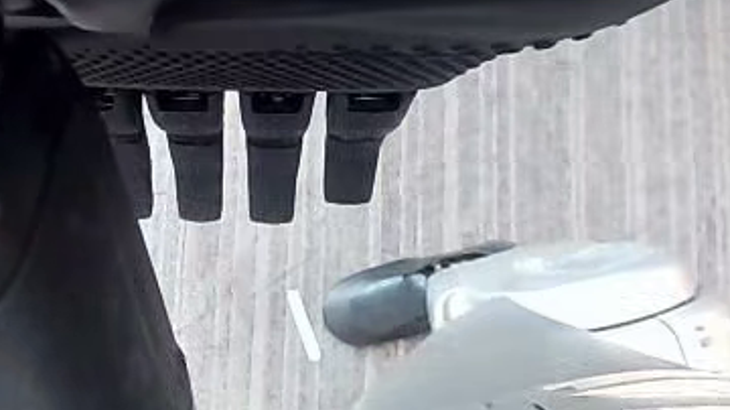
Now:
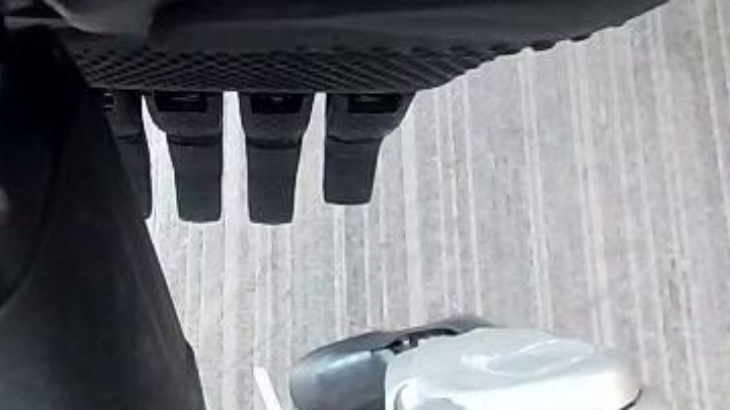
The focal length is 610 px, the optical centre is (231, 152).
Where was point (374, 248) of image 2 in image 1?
[410, 179]
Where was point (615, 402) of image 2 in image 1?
[677, 296]
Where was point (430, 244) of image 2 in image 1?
[468, 176]
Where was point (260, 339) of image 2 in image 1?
[294, 263]
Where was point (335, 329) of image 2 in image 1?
[368, 257]
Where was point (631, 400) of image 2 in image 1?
[692, 295]
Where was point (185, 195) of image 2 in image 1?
on the gripper
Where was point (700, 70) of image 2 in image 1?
out of view
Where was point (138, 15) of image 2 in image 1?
on the gripper
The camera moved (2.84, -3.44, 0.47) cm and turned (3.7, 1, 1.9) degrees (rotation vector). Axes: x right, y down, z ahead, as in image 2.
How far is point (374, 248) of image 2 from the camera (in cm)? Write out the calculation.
In image 1: (410, 179)
Lens distortion: small
Without the rotation = (410, 179) rotated by (-3.7, -1, -1.9) degrees = (401, 213)
Parallax in y = 213 - 248 = -35 px
Pixels from centre = 213 - 152 = 61 px
Depth = (focal length * move down - pixels from centre * move ahead) / parallax = (610 * (-3.44) - 61 * 0.47) / (-35) = (-2098.4 - 28.67) / (-35) = -2127.07 / (-35) = 60.8 cm
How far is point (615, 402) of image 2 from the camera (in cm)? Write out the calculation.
In image 1: (677, 296)
Lens distortion: small
Without the rotation = (677, 296) rotated by (-3.7, -1, -1.9) degrees = (673, 321)
Parallax in y = 321 - 402 = -81 px
Pixels from centre = 321 - 152 = 169 px
Depth = (focal length * move down - pixels from centre * move ahead) / parallax = (610 * (-3.44) - 169 * 0.47) / (-81) = (-2098.4 - 79.43) / (-81) = -2177.83 / (-81) = 26.9 cm
